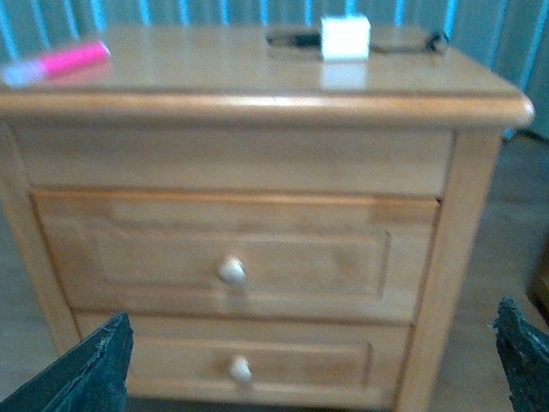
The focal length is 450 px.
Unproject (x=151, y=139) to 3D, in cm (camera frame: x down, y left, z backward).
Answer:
(-5.7, 10.4, -37.8)

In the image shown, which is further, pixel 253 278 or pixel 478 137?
pixel 253 278

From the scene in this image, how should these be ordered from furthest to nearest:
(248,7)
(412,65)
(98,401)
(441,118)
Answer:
(248,7) > (412,65) > (441,118) > (98,401)

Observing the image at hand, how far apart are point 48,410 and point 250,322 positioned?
1.382 ft

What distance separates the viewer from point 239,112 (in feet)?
1.16

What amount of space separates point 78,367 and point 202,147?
1.022 feet

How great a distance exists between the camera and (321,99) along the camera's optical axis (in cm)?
35.0

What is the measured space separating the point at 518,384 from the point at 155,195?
0.36m

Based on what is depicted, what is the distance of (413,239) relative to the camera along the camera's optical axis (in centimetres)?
41.8

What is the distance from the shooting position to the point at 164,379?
541 millimetres

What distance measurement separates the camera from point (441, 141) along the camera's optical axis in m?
0.37

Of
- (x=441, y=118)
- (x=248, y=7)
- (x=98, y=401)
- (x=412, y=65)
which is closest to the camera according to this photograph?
(x=98, y=401)

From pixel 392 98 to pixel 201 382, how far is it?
401 mm

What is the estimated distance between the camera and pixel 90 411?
0.267 feet

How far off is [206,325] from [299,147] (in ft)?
0.77

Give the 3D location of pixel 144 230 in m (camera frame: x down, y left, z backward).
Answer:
(0.024, 0.125, -0.426)

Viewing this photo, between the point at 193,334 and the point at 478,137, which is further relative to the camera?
the point at 193,334

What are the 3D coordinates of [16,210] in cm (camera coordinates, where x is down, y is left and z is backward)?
(0.4, 25.0, -42.6)

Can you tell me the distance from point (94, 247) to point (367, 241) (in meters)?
0.27

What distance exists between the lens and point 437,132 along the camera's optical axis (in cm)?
36.2

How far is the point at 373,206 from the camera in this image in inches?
15.79

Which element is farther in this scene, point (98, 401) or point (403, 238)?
point (403, 238)

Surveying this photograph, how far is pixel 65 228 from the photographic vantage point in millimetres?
432
